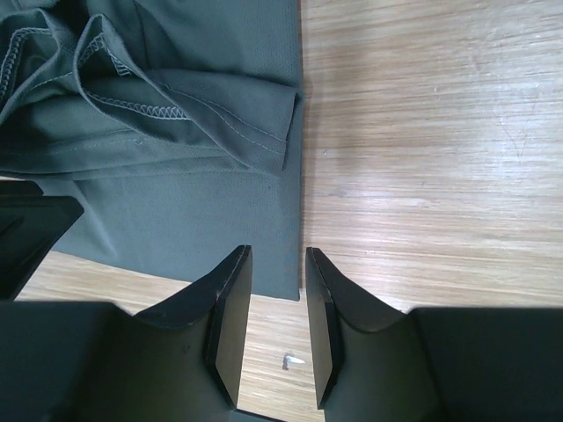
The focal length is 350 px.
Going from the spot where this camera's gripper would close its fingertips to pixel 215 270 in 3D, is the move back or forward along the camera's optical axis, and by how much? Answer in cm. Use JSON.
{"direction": "back", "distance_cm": 4.0}

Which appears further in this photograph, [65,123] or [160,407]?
[65,123]

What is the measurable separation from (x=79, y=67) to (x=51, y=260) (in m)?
0.231

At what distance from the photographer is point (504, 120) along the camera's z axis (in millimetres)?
148

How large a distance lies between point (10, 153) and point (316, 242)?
0.188 m

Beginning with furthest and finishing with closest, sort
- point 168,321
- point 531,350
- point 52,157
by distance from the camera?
point 52,157
point 168,321
point 531,350

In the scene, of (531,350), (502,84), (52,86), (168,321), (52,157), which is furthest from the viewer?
(52,157)

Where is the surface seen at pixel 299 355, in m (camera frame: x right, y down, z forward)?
(0.013, 0.115, 0.272)

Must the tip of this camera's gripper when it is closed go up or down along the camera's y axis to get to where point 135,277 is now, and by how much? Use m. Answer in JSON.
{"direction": "down", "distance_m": 0.038}

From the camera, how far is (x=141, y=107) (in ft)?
0.546

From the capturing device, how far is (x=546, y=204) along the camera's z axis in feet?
0.523

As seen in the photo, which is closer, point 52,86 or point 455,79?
point 455,79

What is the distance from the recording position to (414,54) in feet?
0.482

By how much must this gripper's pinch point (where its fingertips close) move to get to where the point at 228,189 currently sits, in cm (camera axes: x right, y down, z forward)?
(-2.9, -3.0, 5.1)

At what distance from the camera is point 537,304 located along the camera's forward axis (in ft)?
0.610

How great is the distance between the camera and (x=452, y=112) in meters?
0.153

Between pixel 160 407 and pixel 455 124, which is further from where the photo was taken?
pixel 455 124

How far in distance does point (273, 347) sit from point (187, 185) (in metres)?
0.153

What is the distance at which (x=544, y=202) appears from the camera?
0.160m

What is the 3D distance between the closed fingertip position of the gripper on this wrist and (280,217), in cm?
5.3

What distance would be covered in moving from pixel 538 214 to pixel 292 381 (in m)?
0.226

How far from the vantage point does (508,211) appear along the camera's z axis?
0.547ft

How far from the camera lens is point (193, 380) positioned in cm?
6.2

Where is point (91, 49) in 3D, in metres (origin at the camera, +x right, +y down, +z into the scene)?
(-0.089, -0.075, 0.158)

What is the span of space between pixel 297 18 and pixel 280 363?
0.251 meters

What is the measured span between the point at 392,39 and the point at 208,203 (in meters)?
0.131

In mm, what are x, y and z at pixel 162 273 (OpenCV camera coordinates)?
(-87, 45, 247)
